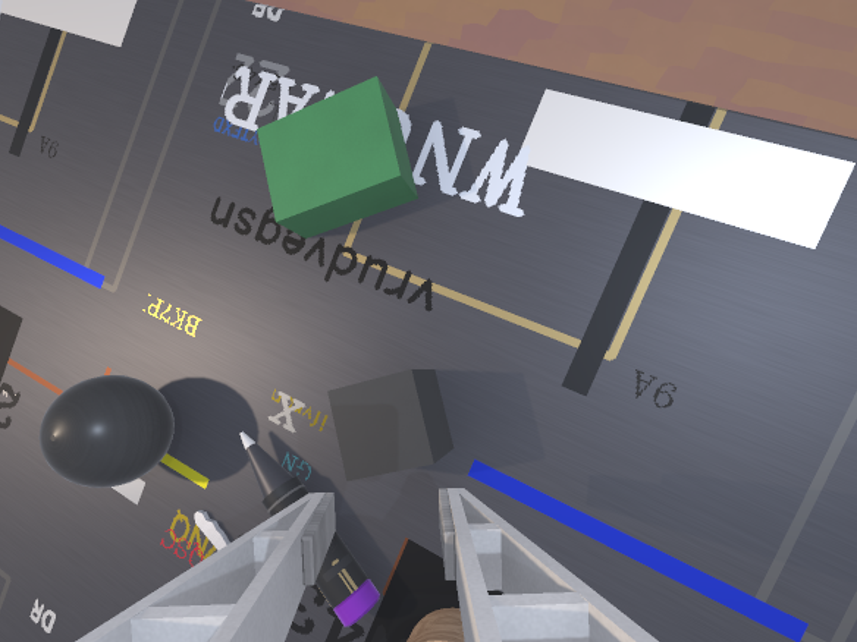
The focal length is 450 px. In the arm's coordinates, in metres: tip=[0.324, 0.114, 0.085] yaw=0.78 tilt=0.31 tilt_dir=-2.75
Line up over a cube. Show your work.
Cube: pixel (391, 424)
Going straight down, the gripper lands at: (441, 464)
Error right in the image ≈ -0.009 m
Error up in the image ≈ 0.020 m
Image right, in the arm's axes = (cos(yaw), sin(yaw)) = (cos(0.78), sin(0.78)) = (0.711, 0.703)
Image up, in the arm's axes = (-sin(yaw), cos(yaw)) = (-0.703, 0.711)
Move = error right * image right + error up * image up = -0.009 * (0.711, 0.703) + 0.020 * (-0.703, 0.711) = (-0.020, 0.008) m
Goal = tip + move = (0.324, 0.114) + (-0.020, 0.008) = (0.304, 0.122) m
Length of the move = sqrt((-0.020)^2 + 0.008^2) = 0.022 m
Lined up before the move (within 0.02 m)? 0.022 >= 0.02, so no
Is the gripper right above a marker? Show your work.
Marker: pixel (339, 560)
Going straight down, the gripper lands at: (441, 464)
Error right in the image ≈ -0.041 m
Error up in the image ≈ -0.037 m
Image right, in the arm's axes = (cos(yaw), sin(yaw)) = (cos(0.78), sin(0.78)) = (0.711, 0.703)
Image up, in the arm's axes = (-sin(yaw), cos(yaw)) = (-0.703, 0.711)
Move = error right * image right + error up * image up = -0.041 * (0.711, 0.703) + (-0.037) * (-0.703, 0.711) = (-0.003, -0.055) m
Goal = tip + move = (0.324, 0.114) + (-0.003, -0.055) = (0.321, 0.059) m
Length of the move = sqrt((-0.003)^2 + (-0.055)^2) = 0.055 m
Lined up (within 0.02 m)? 0.055 >= 0.02, so no
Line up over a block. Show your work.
Block: pixel (336, 160)
Going straight down, the gripper lands at: (441, 464)
Error right in the image ≈ -0.032 m
Error up in the image ≈ 0.125 m
Image right, in the arm's axes = (cos(yaw), sin(yaw)) = (cos(0.78), sin(0.78)) = (0.711, 0.703)
Image up, in the arm's axes = (-sin(yaw), cos(yaw)) = (-0.703, 0.711)
Move = error right * image right + error up * image up = -0.032 * (0.711, 0.703) + 0.125 * (-0.703, 0.711) = (-0.111, 0.066) m
Goal = tip + move = (0.324, 0.114) + (-0.111, 0.066) = (0.213, 0.180) m
Length of the move = sqrt((-0.111)^2 + 0.066^2) = 0.129 m
Lined up before the move (within 0.02 m)? 0.129 >= 0.02, so no
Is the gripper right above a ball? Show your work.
Ball: pixel (106, 431)
Going straight down, the gripper lands at: (441, 464)
Error right in the image ≈ -0.130 m
Error up in the image ≈ 0.019 m
Image right, in the arm's axes = (cos(yaw), sin(yaw)) = (cos(0.78), sin(0.78)) = (0.711, 0.703)
Image up, in the arm's axes = (-sin(yaw), cos(yaw)) = (-0.703, 0.711)
Move = error right * image right + error up * image up = -0.130 * (0.711, 0.703) + 0.019 * (-0.703, 0.711) = (-0.106, -0.078) m
Goal = tip + move = (0.324, 0.114) + (-0.106, -0.078) = (0.218, 0.036) m
Length of the move = sqrt((-0.106)^2 + (-0.078)^2) = 0.132 m
Lined up (within 0.02 m)? 0.132 >= 0.02, so no
